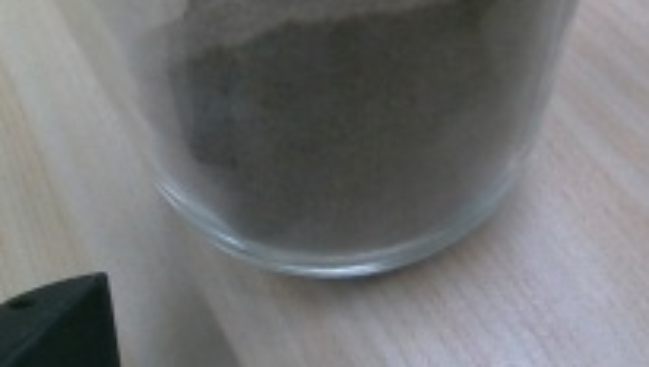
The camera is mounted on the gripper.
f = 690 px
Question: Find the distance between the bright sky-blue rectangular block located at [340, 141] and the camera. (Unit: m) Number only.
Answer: not in frame

Question: Give a pixel on a grey-powder jar, and its distance along the optical axis in m.
Answer: [356, 80], 0.05 m

Question: How far is the surface at [128, 124] away from the surface at [523, 321]? (Unit: m) Number only.
Answer: 0.05

Question: I want to know how far the surface at [42, 153] is from the camera. (Unit: m) Number only.
Answer: 0.08

